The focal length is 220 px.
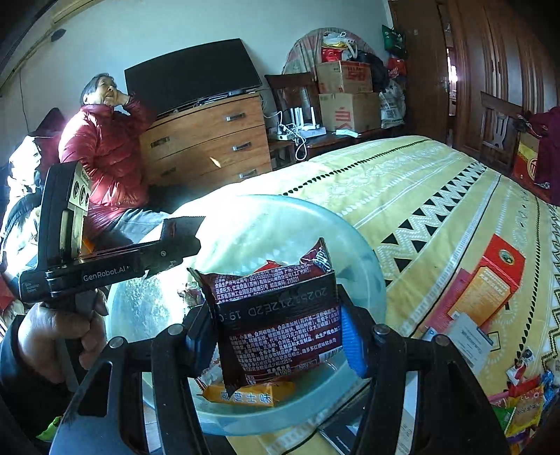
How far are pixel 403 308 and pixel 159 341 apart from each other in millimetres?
359

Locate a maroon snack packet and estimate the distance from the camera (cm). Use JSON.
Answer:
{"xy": [280, 315], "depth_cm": 9.0}

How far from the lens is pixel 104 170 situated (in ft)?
1.89

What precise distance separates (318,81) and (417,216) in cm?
154.7

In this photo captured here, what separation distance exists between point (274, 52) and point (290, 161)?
3.107 ft

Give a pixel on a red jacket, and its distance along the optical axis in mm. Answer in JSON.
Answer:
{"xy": [105, 139], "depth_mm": 570}

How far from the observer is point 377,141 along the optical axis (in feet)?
2.93

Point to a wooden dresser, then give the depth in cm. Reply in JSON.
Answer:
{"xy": [210, 139], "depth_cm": 106.7}

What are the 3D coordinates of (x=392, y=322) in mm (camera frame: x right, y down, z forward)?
(179, 142, 287)

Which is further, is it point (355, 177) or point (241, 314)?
point (355, 177)

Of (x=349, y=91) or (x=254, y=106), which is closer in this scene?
(x=254, y=106)

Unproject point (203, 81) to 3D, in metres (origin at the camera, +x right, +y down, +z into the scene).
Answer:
(-0.469, -0.933, 1.018)

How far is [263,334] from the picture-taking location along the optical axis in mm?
89

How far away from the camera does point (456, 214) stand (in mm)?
450

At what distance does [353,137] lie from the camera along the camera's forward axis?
1.42 meters

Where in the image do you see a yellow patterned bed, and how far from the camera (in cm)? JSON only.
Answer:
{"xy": [403, 181], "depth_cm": 59.8}

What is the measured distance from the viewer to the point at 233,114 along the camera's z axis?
1052 mm

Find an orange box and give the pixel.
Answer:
(490,284)

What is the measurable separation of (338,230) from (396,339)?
0.23m

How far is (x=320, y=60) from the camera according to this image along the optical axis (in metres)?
1.38

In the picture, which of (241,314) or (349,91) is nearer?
(241,314)

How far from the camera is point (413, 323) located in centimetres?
27.9
